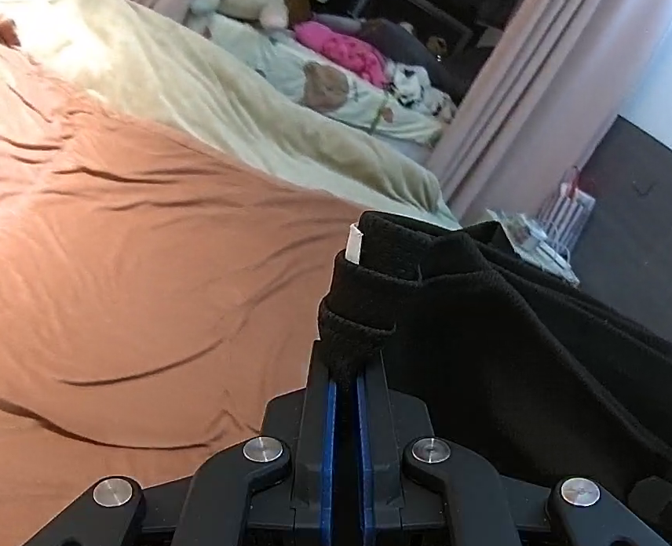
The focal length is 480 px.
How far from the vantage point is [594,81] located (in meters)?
1.623

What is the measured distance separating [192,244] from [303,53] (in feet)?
3.550

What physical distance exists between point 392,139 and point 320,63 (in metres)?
0.395

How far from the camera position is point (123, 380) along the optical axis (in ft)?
1.709

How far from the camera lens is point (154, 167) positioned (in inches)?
33.01

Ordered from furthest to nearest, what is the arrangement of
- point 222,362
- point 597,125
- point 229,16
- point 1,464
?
point 597,125 → point 229,16 → point 222,362 → point 1,464

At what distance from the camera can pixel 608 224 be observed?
176.2cm

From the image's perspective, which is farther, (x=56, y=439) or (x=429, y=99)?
(x=429, y=99)

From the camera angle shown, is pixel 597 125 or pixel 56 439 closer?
pixel 56 439

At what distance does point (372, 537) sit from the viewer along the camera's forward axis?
6.6 cm

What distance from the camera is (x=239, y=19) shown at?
4.701 feet

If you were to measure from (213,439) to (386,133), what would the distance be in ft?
4.732

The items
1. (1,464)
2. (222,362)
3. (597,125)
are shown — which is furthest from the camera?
(597,125)

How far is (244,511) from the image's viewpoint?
0.066m

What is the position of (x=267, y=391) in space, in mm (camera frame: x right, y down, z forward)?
(-93, 162, 635)

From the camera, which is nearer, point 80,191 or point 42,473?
point 42,473

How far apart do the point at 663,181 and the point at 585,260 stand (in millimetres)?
476

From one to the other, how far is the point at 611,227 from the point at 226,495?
205.2 centimetres

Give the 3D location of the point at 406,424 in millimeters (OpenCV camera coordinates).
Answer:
(13, 30, 89)

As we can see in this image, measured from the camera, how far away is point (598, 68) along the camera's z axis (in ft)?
5.208

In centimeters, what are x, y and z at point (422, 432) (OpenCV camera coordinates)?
(1.6, 3.1, 8.8)

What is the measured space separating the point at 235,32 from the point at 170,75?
20.48 inches

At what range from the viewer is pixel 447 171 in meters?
1.763
